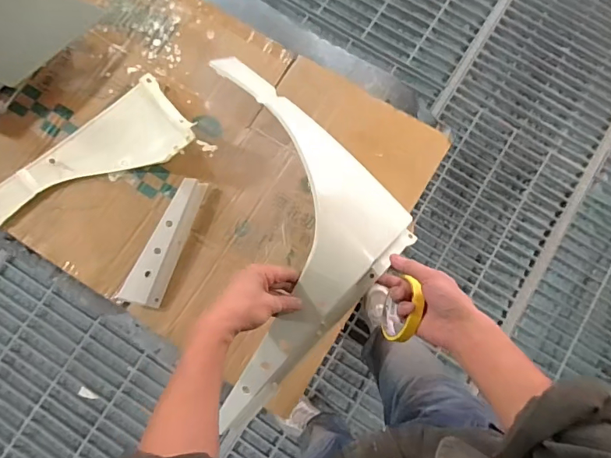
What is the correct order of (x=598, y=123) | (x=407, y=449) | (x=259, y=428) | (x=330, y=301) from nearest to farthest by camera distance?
(x=407, y=449) → (x=330, y=301) → (x=259, y=428) → (x=598, y=123)

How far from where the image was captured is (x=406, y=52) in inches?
61.35

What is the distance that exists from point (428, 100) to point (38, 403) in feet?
5.23

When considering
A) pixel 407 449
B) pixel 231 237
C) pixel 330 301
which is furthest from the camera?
pixel 231 237

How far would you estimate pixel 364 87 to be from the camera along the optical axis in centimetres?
87.2

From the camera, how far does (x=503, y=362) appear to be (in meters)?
0.46

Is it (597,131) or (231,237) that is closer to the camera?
(231,237)

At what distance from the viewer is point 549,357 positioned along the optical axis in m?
1.39

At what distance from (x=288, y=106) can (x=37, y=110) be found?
21.91 inches

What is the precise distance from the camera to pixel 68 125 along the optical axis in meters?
0.88

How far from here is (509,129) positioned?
4.993ft

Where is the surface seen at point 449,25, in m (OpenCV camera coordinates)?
(0.499, -0.708, 1.559)

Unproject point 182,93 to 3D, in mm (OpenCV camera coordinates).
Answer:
(-243, -268, 889)

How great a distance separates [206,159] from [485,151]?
3.399 feet

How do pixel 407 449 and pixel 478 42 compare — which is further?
pixel 478 42

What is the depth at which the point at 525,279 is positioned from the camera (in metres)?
1.42

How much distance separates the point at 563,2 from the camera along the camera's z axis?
1.56 metres

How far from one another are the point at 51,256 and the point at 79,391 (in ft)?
2.56

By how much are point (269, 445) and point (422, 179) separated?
3.182 feet

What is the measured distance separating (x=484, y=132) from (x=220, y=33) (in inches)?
38.89

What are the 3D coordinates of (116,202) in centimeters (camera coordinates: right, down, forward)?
(-35.7, -4.9, 84.7)

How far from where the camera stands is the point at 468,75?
5.040 feet

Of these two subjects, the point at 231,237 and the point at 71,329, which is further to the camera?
the point at 71,329
